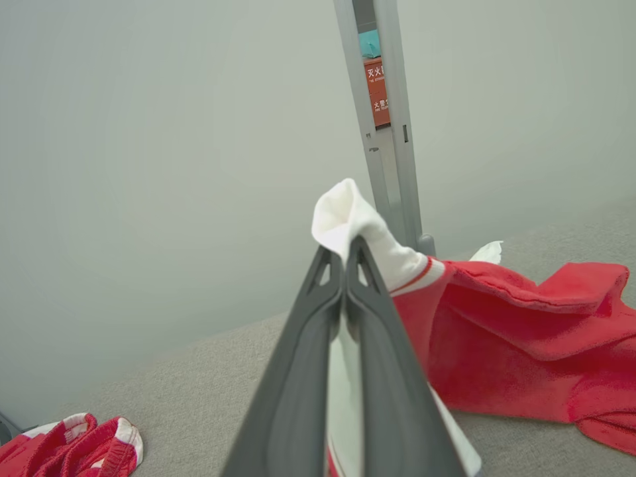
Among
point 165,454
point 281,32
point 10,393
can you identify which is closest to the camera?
point 165,454

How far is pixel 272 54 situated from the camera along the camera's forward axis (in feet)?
1.758

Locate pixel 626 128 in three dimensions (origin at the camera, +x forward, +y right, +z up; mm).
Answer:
(733, 766, 272)

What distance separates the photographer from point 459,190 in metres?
0.709

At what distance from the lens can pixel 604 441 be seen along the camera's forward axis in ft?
0.700

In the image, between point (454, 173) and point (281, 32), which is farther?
point (454, 173)

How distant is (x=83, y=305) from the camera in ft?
2.205

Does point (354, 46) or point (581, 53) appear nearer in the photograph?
point (354, 46)

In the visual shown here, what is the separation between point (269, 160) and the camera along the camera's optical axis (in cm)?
61.3

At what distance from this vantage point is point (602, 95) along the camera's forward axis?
26.67 inches

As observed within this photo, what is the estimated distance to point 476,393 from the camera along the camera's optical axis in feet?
0.812

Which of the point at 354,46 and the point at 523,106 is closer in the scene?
the point at 354,46

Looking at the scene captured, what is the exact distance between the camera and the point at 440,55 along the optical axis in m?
0.574

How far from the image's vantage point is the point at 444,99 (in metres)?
0.611

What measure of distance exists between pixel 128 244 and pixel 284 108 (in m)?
0.395

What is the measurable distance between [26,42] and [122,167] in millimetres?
217

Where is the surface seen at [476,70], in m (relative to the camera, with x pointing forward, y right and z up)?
(0.596, 0.306, 0.326)

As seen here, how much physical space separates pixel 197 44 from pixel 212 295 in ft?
1.583

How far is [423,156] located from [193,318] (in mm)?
610

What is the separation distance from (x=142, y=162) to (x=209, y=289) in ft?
0.943

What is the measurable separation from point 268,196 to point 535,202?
2.132 ft

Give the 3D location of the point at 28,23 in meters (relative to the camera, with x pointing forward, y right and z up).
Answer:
(0.458, -0.424, 0.314)

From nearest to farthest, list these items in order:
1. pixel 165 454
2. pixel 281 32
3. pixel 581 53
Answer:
pixel 165 454
pixel 281 32
pixel 581 53
